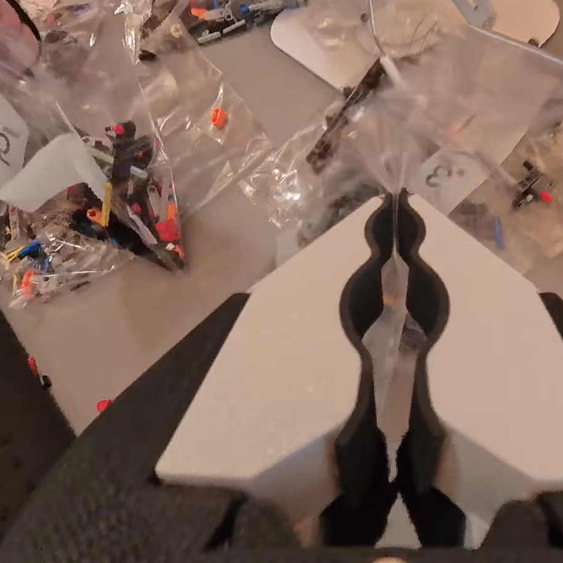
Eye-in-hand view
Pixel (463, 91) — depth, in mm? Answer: About 228 mm.
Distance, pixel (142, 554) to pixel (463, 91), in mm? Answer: Close to 232 mm.
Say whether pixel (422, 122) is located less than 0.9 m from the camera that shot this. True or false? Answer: True.
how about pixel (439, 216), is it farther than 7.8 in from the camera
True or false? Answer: False.
